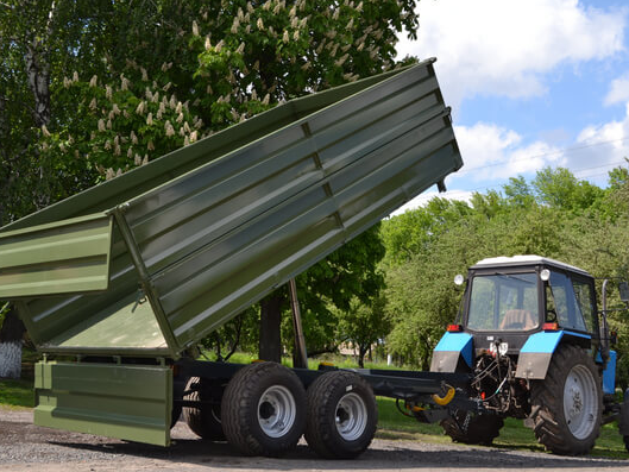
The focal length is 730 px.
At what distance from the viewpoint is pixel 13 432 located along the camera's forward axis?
8.23 m

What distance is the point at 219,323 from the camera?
248 inches

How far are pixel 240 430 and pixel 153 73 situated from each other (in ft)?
28.2

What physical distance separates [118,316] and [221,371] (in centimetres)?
138

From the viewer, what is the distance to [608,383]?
35.9 ft

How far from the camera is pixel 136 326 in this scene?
23.3ft

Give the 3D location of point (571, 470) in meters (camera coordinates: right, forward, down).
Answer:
(2.65, 7.66, 2.42)

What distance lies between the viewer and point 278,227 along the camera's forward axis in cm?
682

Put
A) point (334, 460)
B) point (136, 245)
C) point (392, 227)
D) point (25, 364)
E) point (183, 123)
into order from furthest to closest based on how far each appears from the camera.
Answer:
point (392, 227) > point (25, 364) > point (183, 123) > point (334, 460) > point (136, 245)

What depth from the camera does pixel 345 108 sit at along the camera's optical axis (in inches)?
290

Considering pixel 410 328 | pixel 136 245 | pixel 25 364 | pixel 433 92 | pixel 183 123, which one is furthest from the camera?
pixel 410 328

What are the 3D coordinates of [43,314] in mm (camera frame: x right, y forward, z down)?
(-2733, 7360, 791)

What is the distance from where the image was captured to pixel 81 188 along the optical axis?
1457 centimetres

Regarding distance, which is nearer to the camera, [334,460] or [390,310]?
[334,460]

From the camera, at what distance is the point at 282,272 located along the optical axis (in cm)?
693

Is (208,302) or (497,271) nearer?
(208,302)

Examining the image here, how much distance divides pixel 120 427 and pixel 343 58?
8401 millimetres

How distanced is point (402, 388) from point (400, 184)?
2283mm

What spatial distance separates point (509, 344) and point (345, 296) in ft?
20.2

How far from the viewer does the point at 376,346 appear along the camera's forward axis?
5813 cm

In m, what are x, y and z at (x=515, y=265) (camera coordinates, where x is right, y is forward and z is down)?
(2.75, 10.13, 0.41)

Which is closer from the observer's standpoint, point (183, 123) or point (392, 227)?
point (183, 123)

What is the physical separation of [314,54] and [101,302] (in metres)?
7.26
